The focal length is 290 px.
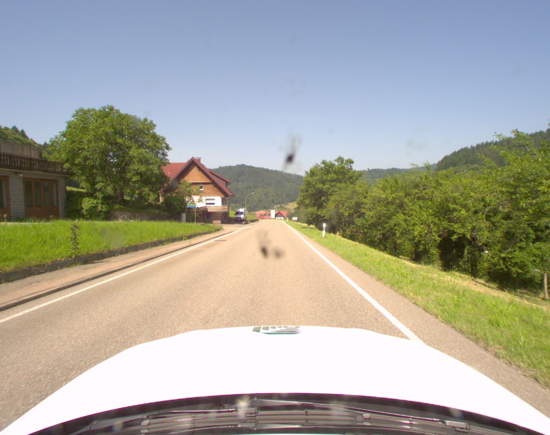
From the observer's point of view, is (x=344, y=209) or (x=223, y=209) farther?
(x=223, y=209)

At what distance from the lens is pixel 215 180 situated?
51151 mm

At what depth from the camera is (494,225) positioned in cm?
1672

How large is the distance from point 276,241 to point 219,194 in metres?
36.8

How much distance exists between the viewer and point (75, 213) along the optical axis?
2865 cm

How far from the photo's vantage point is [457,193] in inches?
554

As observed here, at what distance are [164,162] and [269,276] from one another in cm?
2837

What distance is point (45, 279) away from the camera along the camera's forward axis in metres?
7.14

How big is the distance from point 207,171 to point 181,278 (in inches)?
1795

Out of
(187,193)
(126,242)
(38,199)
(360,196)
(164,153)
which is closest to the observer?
(126,242)

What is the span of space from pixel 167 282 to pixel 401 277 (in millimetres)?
5414

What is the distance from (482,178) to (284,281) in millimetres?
5918

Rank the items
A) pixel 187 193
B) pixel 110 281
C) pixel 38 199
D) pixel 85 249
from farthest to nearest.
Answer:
pixel 187 193
pixel 38 199
pixel 85 249
pixel 110 281

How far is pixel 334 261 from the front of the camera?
9.77 m

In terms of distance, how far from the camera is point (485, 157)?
7656 millimetres

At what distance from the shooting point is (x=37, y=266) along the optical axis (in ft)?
25.1

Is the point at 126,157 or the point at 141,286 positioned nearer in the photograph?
the point at 141,286

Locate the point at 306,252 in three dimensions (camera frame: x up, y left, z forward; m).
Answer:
(-1.43, -1.28, 12.02)

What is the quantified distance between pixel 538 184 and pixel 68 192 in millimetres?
37659

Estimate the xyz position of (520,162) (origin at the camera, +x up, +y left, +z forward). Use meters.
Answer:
(1.27, -5.72, 6.86)

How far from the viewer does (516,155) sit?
8.31 meters

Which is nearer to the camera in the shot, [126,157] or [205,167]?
[126,157]

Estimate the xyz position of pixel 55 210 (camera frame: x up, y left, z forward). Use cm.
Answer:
(66, 2080, 2743)
